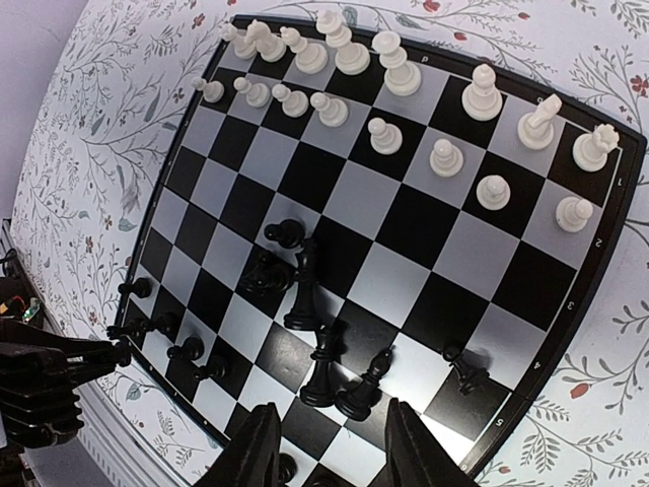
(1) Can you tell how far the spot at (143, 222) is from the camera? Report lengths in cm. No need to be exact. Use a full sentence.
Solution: In camera coordinates, the spot at (143, 222) has a depth of 24 centimeters.
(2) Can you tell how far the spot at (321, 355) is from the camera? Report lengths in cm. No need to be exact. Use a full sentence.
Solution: In camera coordinates, the spot at (321, 355) has a depth of 16 centimeters.
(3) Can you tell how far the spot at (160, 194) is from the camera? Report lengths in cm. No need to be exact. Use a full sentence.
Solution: In camera coordinates, the spot at (160, 194) has a depth of 23 centimeters.
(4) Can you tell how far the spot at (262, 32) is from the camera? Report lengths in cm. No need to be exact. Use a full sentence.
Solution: In camera coordinates, the spot at (262, 32) has a depth of 18 centimeters.
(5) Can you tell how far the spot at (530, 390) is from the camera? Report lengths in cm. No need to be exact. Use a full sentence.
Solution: In camera coordinates, the spot at (530, 390) has a depth of 13 centimeters.
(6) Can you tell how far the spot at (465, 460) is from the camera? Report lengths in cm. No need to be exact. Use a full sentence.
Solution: In camera coordinates, the spot at (465, 460) has a depth of 14 centimeters.
